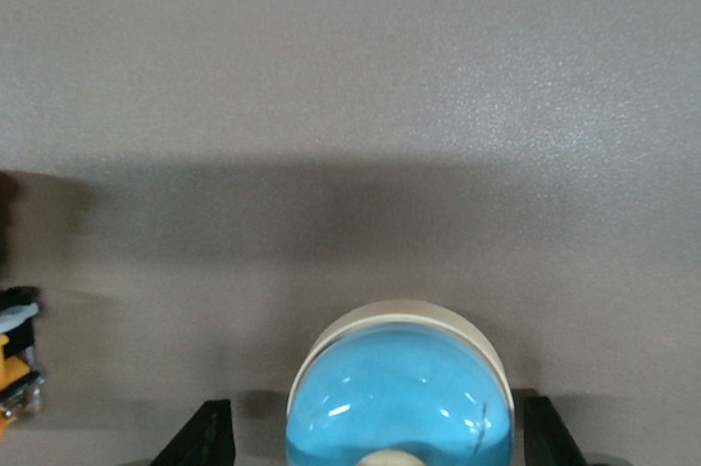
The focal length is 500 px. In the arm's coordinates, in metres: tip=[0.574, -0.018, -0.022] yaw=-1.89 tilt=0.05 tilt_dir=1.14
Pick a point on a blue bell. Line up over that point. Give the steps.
Blue bell: pixel (401, 421)
Where the gripper would land: (377, 407)
Gap right in the picture ~ 0.011 m
Gap up in the picture ~ 0.021 m, ignoring height (the point only appears below the landing spot because of the viewpoint)
Picture right, in the arm's axes = (cos(yaw), sin(yaw)) = (cos(-1.89), sin(-1.89)) = (-0.314, -0.949)
Picture up, in the arm's axes = (-sin(yaw), cos(yaw)) = (0.949, -0.314)
Move = gap right * picture right + gap up * picture up = 0.011 * (-0.314, -0.949) + 0.021 * (0.949, -0.314) = (0.016, -0.017) m
New position = tip + move = (0.574, -0.018) + (0.016, -0.017) = (0.590, -0.035) m
Length of the move = sqrt(0.016**2 + (-0.017)**2) = 0.023 m
Lined up before moving (within 0.02 m)? 0.023 >= 0.02, so no
